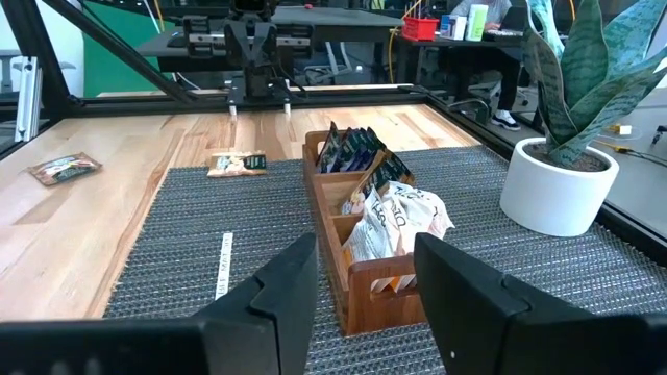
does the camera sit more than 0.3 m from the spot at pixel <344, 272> no
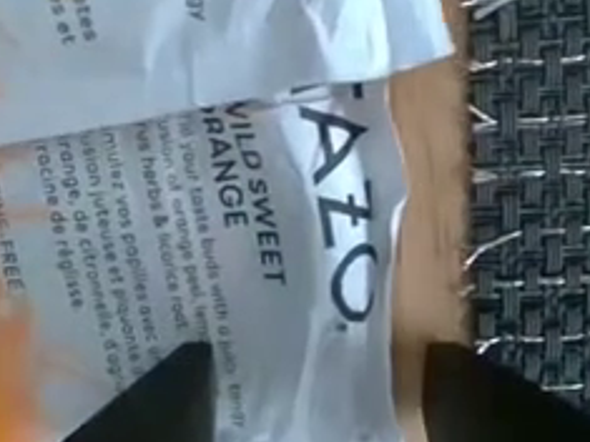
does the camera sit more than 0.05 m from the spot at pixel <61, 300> yes
